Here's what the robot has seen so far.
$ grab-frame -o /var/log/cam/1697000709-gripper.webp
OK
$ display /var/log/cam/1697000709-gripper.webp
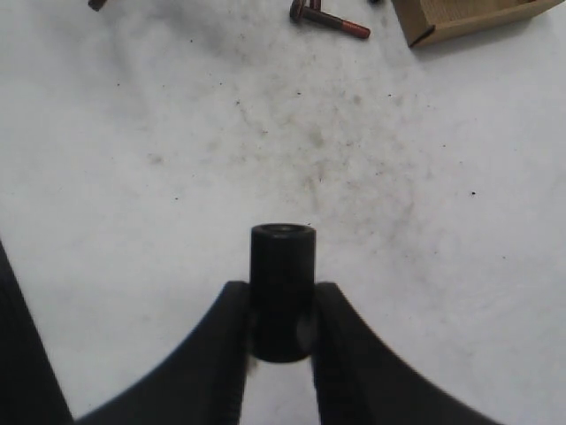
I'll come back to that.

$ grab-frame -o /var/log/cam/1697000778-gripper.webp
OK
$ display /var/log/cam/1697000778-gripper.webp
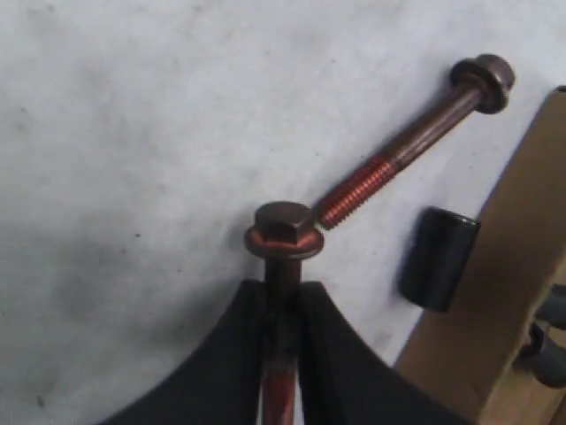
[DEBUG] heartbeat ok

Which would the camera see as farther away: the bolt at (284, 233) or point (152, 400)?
the bolt at (284, 233)
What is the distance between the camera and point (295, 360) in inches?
roughly 4.4 inches
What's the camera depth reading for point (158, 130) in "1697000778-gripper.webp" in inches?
roughly 4.5 inches
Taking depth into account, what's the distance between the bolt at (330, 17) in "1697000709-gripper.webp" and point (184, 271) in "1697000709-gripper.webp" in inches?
roughly 9.7 inches
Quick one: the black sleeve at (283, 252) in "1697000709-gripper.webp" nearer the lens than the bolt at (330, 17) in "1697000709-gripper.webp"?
yes
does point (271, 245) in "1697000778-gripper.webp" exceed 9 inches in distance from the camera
no
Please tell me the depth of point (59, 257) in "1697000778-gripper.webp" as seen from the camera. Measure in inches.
roughly 4.3 inches
